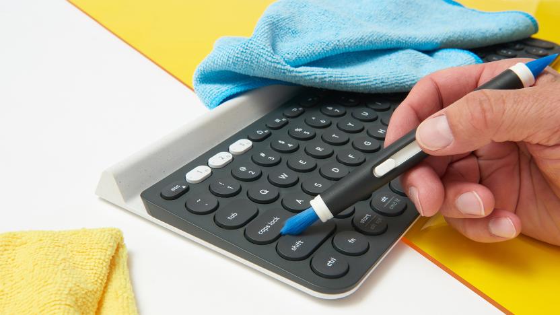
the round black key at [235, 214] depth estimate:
288 mm
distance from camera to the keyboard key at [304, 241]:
275 mm
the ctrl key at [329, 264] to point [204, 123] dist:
107 mm
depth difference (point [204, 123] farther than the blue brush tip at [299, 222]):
61 mm
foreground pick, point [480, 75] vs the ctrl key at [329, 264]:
The ctrl key at [329, 264]
